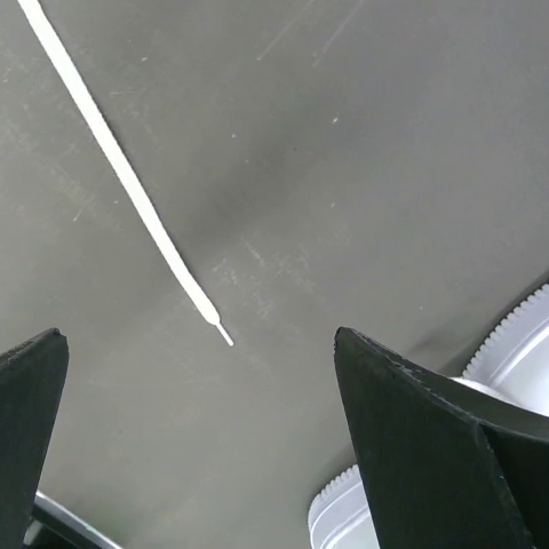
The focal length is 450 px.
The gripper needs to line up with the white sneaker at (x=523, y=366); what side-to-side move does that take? Right: 17.3 centimetres.
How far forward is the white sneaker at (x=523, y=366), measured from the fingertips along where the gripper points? ~3.7 centimetres.
